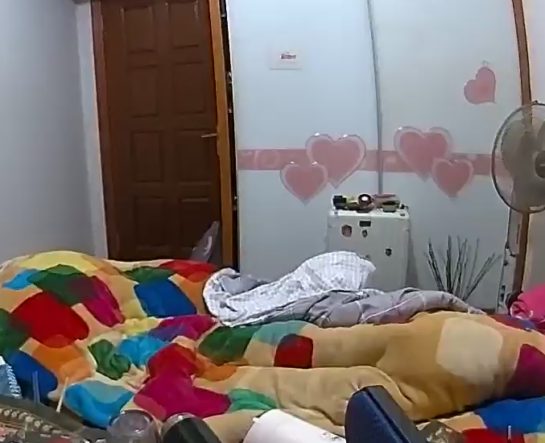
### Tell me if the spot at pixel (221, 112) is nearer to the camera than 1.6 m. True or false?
false

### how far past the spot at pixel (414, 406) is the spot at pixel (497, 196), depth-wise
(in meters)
1.47 m

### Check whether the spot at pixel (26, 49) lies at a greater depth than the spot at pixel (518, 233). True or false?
true

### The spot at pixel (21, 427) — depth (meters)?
0.72 m

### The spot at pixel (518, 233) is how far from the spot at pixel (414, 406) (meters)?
1.47 m

